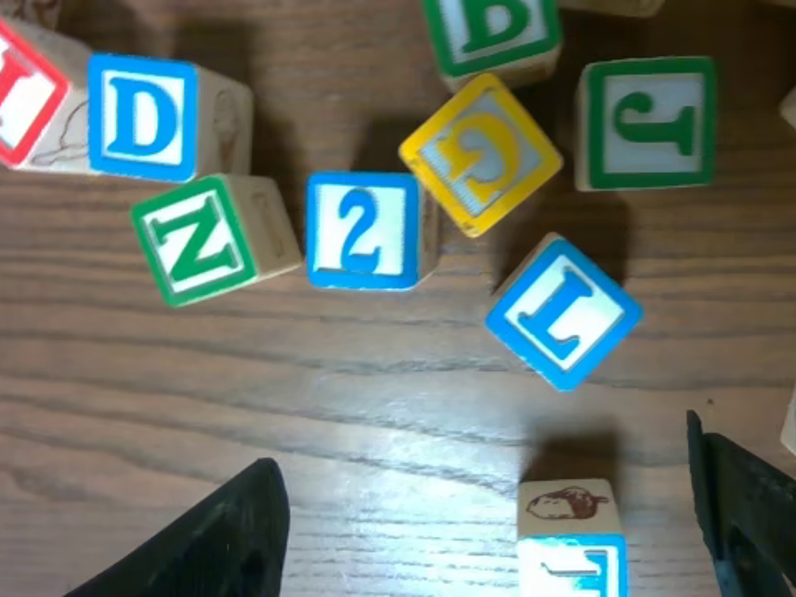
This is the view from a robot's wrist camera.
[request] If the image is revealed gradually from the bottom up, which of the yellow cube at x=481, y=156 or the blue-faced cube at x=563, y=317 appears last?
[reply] the yellow cube
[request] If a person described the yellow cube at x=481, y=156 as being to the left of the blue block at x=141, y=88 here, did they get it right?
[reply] no
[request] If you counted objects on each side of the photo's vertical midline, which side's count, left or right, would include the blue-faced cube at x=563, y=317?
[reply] right
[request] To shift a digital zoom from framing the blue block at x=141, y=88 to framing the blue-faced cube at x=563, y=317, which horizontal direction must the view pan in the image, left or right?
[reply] right
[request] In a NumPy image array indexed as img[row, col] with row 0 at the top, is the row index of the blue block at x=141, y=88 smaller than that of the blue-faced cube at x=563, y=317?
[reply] yes
